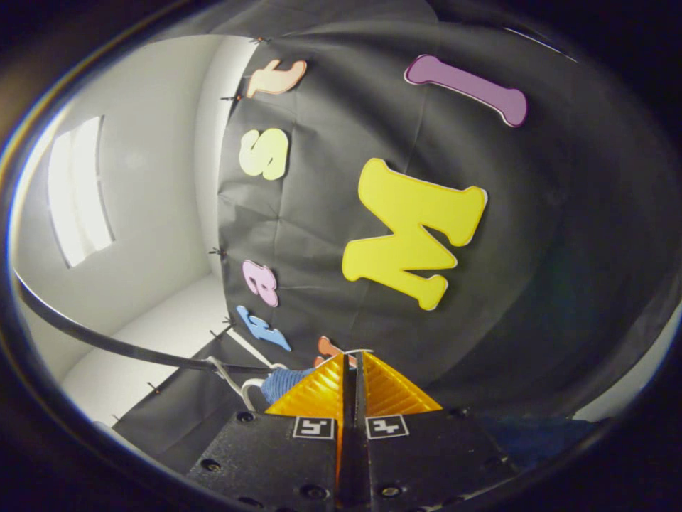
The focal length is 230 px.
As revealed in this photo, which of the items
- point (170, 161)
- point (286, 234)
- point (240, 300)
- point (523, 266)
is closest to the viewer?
point (523, 266)

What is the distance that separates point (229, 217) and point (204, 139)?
1.28 meters

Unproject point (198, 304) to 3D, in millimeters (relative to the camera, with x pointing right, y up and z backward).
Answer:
(-1559, -587, -2090)

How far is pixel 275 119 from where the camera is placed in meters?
0.63

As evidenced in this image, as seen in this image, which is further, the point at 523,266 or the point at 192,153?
the point at 192,153

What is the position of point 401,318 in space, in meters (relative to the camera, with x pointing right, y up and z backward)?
(0.161, -0.190, -0.571)

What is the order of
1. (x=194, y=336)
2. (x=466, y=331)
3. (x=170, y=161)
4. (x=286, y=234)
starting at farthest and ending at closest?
1. (x=194, y=336)
2. (x=170, y=161)
3. (x=286, y=234)
4. (x=466, y=331)

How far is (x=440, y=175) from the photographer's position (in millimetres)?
403

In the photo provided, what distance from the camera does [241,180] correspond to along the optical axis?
0.82 metres

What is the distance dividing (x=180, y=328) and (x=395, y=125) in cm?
251.1

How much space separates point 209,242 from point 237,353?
143.3cm

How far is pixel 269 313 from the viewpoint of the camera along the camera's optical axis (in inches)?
36.69

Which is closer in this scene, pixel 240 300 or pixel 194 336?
pixel 240 300

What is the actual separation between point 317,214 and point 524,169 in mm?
539

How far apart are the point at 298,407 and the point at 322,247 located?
58.5 centimetres

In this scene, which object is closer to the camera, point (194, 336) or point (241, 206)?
point (241, 206)

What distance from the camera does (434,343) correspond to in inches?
21.24

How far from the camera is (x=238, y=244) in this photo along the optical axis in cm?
95.4

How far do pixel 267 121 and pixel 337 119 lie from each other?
1.052 feet

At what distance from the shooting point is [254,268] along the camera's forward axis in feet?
2.96

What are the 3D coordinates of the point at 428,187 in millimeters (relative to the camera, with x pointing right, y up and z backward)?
(176, 160, -422)

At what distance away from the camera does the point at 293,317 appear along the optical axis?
831 millimetres

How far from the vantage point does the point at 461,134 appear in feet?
1.12
